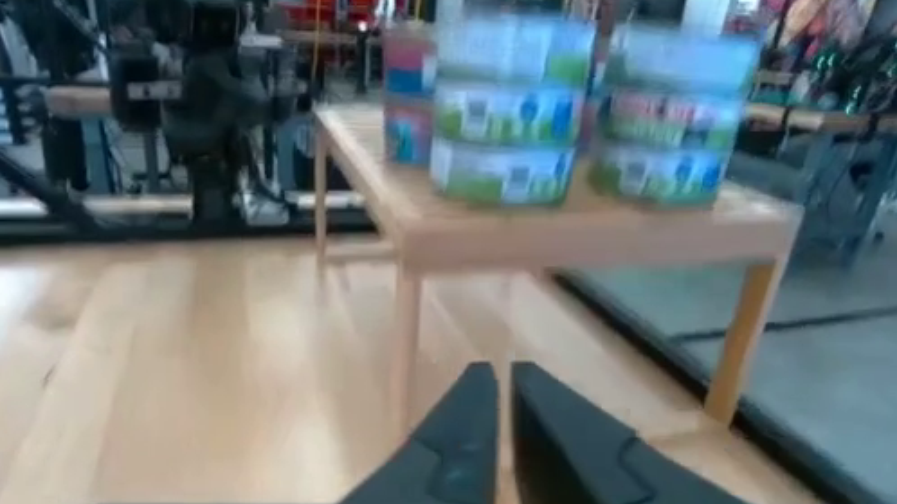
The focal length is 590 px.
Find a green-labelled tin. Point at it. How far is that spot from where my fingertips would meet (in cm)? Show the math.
Where the fingertips would meet: at (498, 399), depth ≈ 10.9 cm
Green-labelled tin: at (485, 175), depth ≈ 31.3 cm
Forward = object depth - fingertip depth = 31.3 - 10.9 = 20.4 cm
Right of the fingertips ≈ 1.3 cm
Down from the fingertips ≈ -8.5 cm
Total distance = √(forward² + right² + down²) = √(20.4² + 1.3² + (-8.5)²) = 22.1 cm
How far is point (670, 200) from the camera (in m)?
0.347
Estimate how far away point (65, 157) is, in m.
2.105
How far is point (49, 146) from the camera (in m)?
2.028
